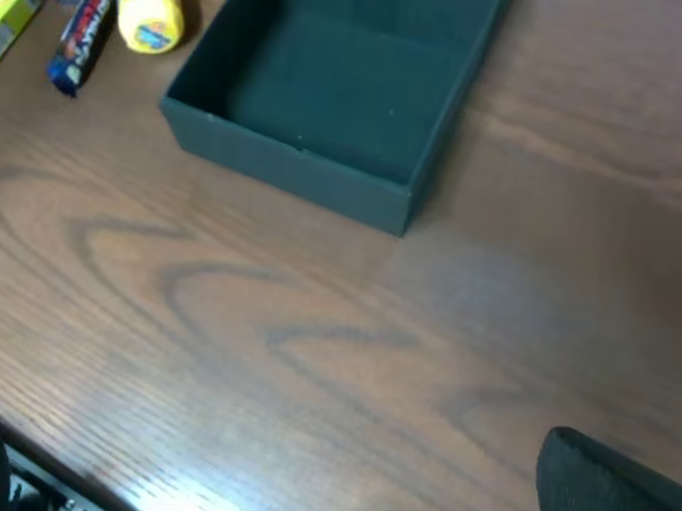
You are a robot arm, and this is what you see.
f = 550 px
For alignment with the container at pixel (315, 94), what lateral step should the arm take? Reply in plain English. Roughly 42 mm right.
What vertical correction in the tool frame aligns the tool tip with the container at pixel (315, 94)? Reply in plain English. That's 16 mm up, gripper frame.
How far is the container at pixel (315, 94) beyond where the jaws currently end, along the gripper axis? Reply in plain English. Looks like 427 mm.
